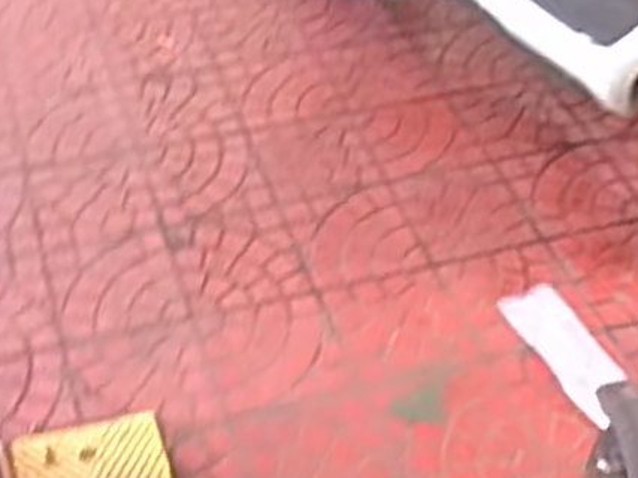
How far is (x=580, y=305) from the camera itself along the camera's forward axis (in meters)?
1.957

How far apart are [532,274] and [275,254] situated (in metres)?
0.510

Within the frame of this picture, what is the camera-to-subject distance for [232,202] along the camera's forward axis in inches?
82.96

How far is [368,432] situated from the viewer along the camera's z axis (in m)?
1.724

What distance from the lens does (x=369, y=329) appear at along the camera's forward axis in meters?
1.896

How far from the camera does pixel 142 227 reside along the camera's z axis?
6.718ft

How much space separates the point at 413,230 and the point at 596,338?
16.39 inches

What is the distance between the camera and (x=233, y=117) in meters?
2.316

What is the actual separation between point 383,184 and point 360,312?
34.9 cm

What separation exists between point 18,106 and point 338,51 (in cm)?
77.8

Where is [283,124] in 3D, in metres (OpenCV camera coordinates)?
(-0.085, -0.257, 2.293)

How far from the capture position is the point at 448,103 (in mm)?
2380

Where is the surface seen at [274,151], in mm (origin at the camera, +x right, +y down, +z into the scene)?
(-102, -191, 2232)

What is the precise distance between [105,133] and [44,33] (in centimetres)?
43.0

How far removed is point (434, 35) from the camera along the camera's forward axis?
8.475 ft

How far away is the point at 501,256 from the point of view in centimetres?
204.2

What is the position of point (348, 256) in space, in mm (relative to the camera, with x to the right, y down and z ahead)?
(57, 36, 2015)
